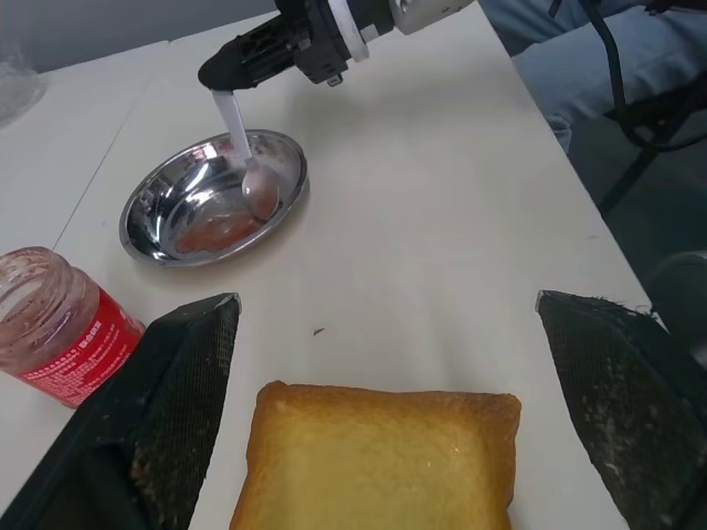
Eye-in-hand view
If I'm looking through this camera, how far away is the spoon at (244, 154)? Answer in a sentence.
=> The spoon at (244, 154) sits about 32.8 centimeters away.
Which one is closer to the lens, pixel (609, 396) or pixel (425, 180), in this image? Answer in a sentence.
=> It's pixel (609, 396).
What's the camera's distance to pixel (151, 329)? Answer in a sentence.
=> It's about 7.5 centimeters away.
